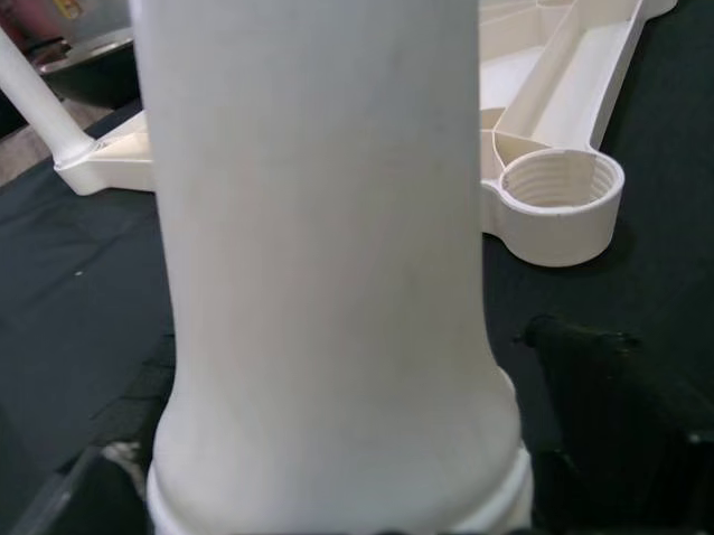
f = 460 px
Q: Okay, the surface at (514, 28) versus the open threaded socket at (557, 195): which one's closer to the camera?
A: the open threaded socket at (557, 195)
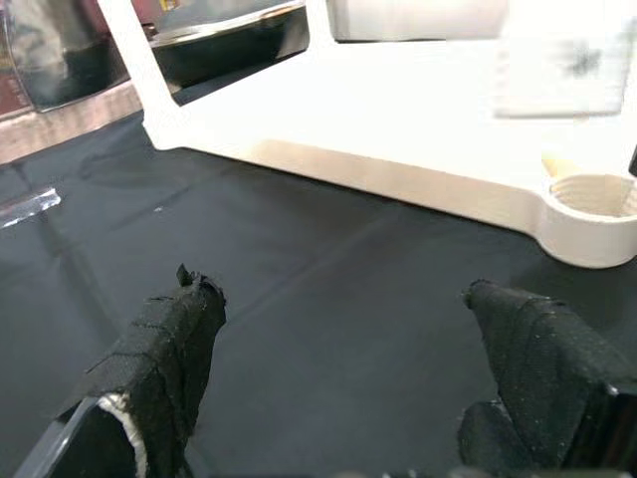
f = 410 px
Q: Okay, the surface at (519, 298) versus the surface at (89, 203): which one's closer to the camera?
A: the surface at (519, 298)
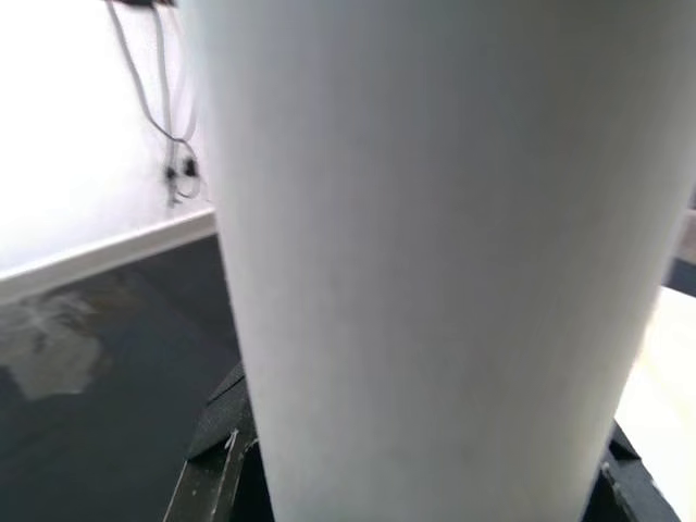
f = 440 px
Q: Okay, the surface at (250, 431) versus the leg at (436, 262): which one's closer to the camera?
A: the leg at (436, 262)
